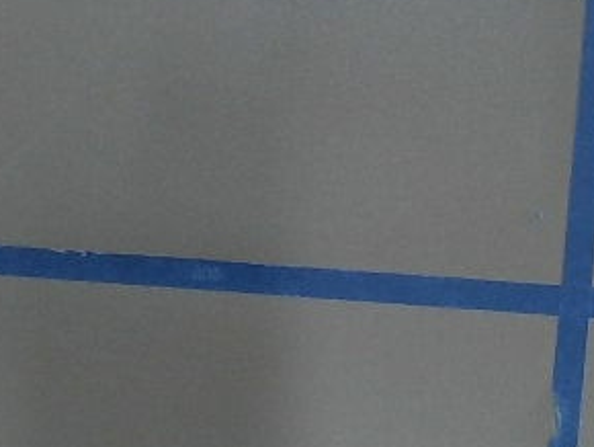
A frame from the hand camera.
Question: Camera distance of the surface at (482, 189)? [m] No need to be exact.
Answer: About 0.31 m from the camera.

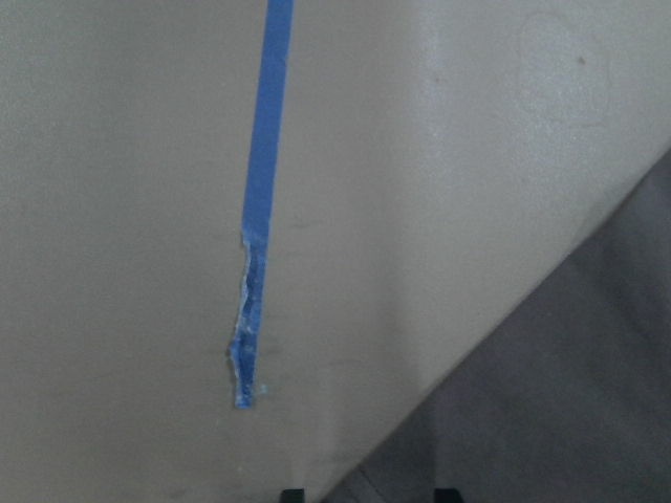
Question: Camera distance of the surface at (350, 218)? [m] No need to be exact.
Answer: About 0.17 m from the camera.

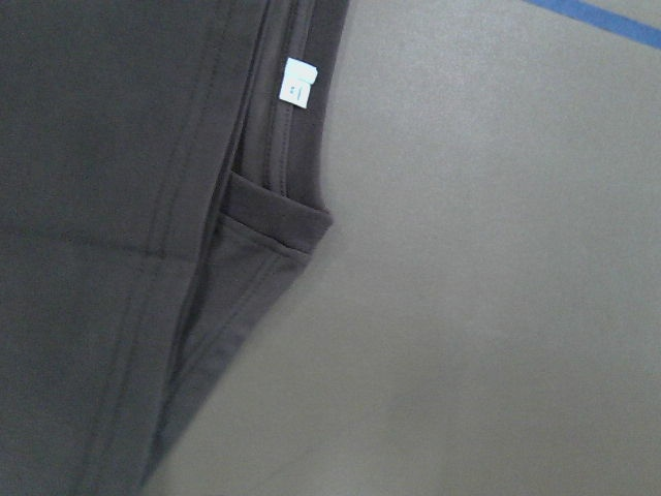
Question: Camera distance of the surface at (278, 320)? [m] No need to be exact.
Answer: About 0.19 m from the camera.

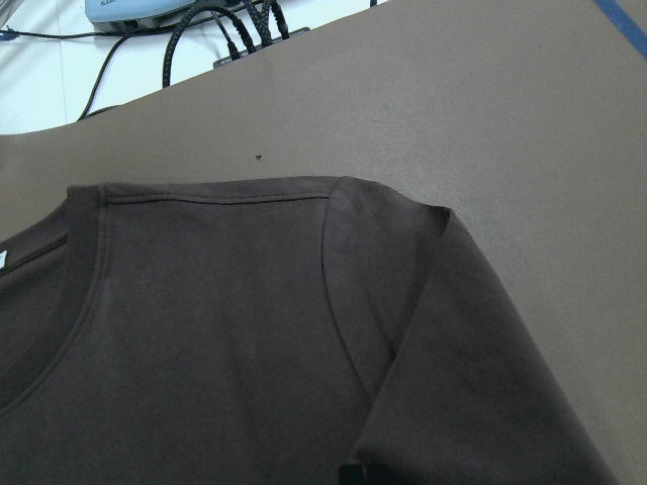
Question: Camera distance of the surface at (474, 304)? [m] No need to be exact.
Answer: About 0.20 m from the camera.

